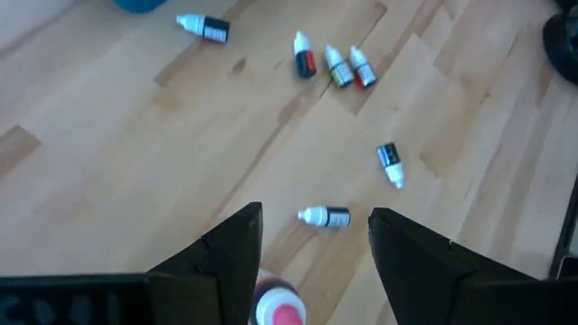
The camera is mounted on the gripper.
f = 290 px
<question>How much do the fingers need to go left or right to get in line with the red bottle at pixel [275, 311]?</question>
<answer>Left: 19 mm</answer>
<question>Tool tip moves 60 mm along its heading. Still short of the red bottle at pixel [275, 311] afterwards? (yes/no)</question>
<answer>No</answer>
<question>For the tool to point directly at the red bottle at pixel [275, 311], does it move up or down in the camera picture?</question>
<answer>Down</answer>
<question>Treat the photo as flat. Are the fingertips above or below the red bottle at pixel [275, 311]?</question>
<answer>Above</answer>
